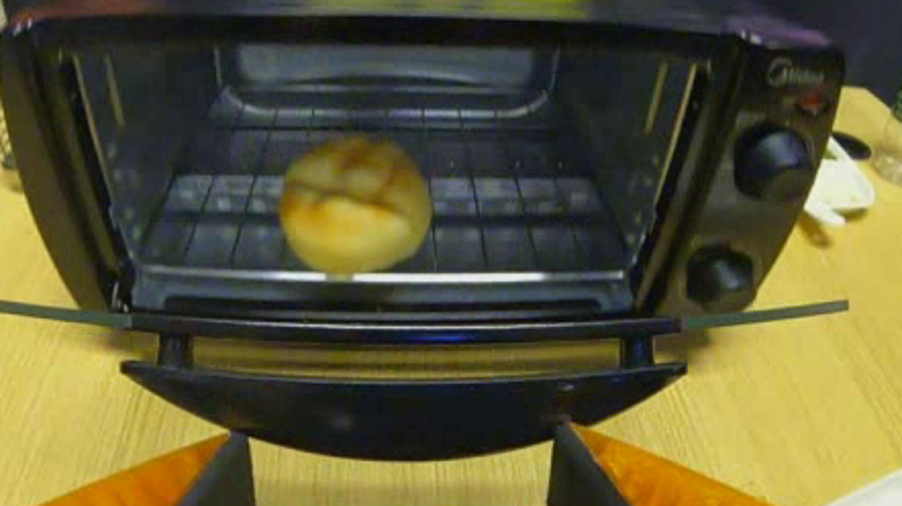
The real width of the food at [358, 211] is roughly 2.5 inches.
